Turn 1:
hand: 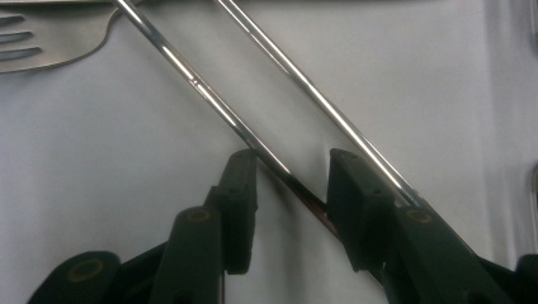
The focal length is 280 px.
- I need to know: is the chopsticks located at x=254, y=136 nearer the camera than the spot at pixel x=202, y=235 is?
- Nope
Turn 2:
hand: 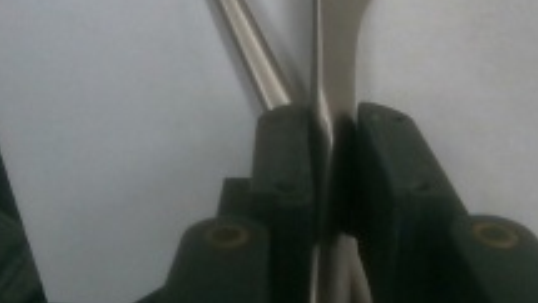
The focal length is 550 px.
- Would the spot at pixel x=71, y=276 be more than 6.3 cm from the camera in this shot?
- Yep
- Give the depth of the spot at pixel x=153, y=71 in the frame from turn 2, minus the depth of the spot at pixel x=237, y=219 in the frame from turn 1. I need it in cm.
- 4.8 cm
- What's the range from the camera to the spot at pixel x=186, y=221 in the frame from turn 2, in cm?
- 11.9 cm
